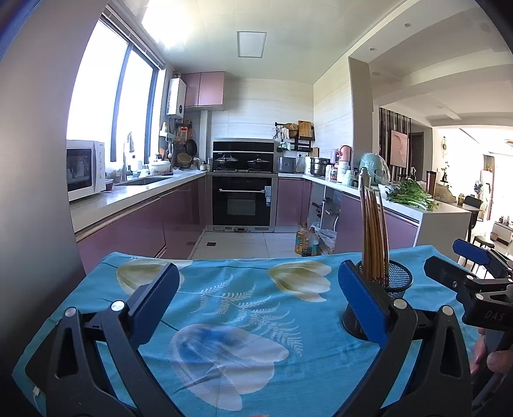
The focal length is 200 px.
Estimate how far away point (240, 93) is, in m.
2.674
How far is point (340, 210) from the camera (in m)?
1.472
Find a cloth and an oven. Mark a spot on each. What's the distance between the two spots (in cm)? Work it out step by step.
Cloth: at (250, 336), depth ≈ 22.5 cm
Oven: at (243, 199), depth ≈ 248.2 cm
Gap across the image ≈ 33.0 cm
Depth gap = 248.2 − 22.5 = 225.7 cm
Distance = √(gap across the image² + depth gap²) = √(33.0² + 225.7²) = 228.1 cm
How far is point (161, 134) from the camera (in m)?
2.038
